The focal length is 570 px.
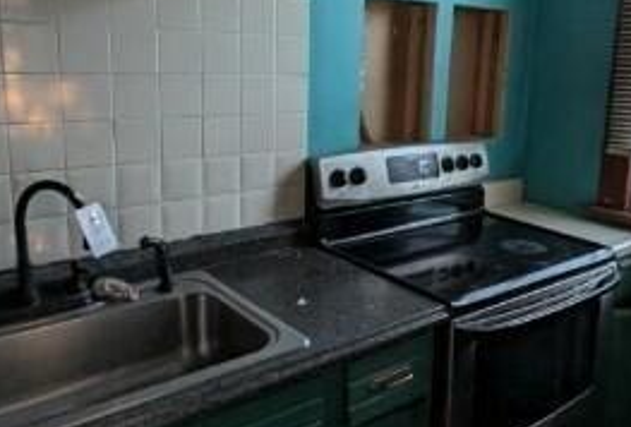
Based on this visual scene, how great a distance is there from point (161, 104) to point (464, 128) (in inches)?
48.5

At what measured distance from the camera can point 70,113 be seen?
141cm

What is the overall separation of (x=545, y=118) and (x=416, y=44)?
2.10 feet

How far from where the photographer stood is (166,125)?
1530 millimetres

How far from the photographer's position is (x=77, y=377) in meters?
1.46

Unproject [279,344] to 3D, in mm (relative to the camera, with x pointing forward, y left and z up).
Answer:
(1224, 56, -243)

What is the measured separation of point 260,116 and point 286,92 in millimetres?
105

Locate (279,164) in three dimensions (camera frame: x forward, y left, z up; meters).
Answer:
(1.72, 0.09, 0.16)

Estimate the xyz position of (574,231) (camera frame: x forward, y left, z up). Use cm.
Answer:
(194, -92, -6)

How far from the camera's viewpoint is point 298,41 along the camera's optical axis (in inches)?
64.5

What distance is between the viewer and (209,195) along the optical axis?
1640 millimetres

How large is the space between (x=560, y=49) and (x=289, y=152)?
3.85 ft

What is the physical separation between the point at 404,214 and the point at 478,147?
403mm

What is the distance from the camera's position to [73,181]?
1458 millimetres

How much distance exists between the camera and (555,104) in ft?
6.95

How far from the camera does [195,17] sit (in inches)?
58.3

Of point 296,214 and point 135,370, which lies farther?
point 296,214

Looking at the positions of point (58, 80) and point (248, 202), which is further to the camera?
point (248, 202)

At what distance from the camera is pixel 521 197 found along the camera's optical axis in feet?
7.71

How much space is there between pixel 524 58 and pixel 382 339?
1.43m

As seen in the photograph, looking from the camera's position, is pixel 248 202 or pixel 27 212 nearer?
pixel 27 212
